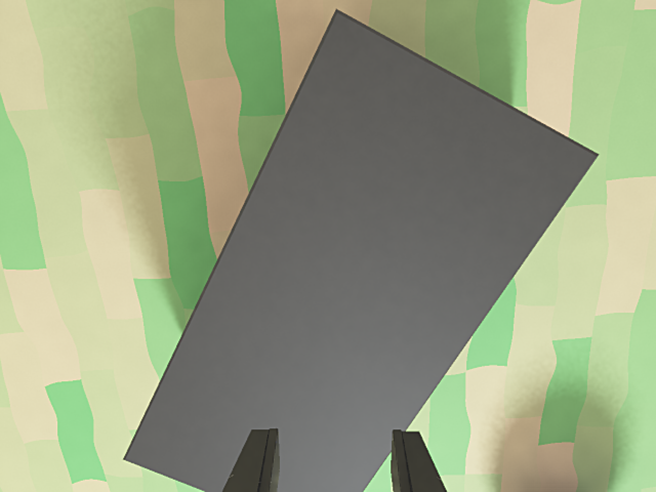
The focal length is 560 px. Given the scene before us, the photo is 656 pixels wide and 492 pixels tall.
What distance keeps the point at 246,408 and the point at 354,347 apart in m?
0.041

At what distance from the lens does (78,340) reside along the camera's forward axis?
26.5 cm

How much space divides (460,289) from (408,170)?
0.129 ft

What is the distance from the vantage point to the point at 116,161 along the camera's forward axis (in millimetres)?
232

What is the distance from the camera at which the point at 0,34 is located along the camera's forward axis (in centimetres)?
21.5

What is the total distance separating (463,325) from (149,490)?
21.7 centimetres

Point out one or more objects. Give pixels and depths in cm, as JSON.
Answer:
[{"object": "box", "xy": [355, 267], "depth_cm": 16.1}]

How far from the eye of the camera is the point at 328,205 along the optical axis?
0.154 m

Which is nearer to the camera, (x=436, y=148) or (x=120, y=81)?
(x=436, y=148)

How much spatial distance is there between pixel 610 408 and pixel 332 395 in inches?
6.71

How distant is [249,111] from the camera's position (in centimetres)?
22.4

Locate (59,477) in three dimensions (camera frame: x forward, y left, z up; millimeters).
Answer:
(296, 142, -123)

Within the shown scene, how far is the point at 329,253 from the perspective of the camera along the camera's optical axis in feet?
0.522

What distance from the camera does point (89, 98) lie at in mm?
223

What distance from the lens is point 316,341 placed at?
6.69 inches

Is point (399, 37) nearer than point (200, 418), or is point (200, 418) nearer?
point (200, 418)

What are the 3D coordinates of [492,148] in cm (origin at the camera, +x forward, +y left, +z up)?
(14.7, -4.4, 2.6)

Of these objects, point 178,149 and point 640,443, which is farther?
point 640,443
